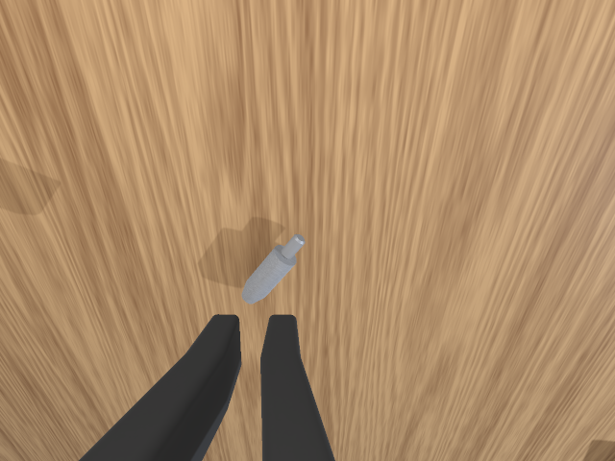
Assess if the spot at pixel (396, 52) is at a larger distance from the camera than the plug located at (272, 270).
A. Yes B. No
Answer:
B
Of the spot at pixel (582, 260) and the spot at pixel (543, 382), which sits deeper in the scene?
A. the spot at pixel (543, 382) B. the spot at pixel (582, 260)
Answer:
A
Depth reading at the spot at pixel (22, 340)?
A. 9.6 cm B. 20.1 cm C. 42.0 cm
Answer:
B
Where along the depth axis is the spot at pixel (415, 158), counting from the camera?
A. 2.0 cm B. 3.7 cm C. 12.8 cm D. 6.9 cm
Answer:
C
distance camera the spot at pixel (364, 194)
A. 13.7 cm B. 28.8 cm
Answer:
A
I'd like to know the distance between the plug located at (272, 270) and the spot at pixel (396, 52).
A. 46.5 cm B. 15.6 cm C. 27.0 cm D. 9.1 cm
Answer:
D
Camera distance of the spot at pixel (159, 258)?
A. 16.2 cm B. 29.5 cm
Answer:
A
